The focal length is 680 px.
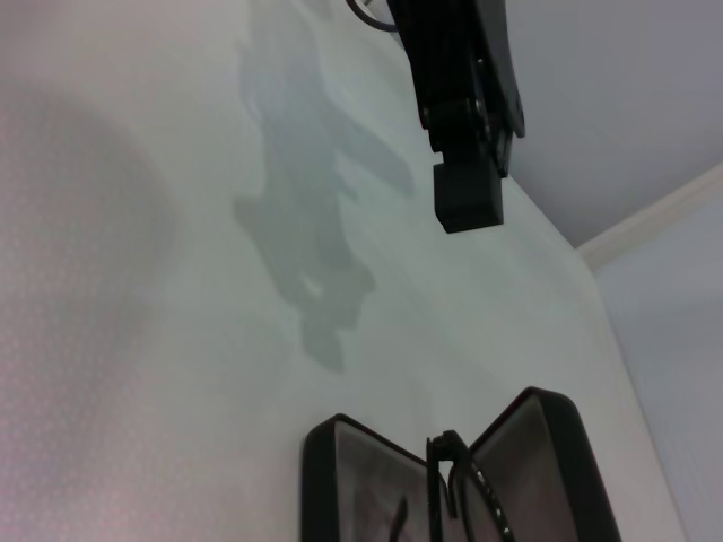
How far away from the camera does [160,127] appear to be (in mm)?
283

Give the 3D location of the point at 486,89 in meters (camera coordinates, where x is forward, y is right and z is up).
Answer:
(0.218, 0.037, 0.058)

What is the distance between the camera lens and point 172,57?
0.317 metres

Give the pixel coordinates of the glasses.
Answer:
(461, 482)

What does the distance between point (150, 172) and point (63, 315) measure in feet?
0.267

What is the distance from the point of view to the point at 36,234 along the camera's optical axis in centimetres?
20.8

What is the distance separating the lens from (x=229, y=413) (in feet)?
0.758

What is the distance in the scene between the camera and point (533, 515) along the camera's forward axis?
8.78 inches

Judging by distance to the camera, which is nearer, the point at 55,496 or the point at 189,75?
the point at 55,496

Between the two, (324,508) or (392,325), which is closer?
(324,508)

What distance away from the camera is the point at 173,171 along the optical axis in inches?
10.82

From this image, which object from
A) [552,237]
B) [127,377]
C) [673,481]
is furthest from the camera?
[552,237]

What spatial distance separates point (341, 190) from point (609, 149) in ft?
1.290

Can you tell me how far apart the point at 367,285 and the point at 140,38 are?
0.155m

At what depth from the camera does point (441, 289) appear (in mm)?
421

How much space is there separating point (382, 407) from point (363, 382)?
0.014 meters

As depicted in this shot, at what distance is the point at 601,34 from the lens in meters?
0.600

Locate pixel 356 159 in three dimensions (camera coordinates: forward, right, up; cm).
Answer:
(42.2, -0.8, 7.0)

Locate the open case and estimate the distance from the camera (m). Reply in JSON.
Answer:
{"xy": [339, 465], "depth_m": 0.235}
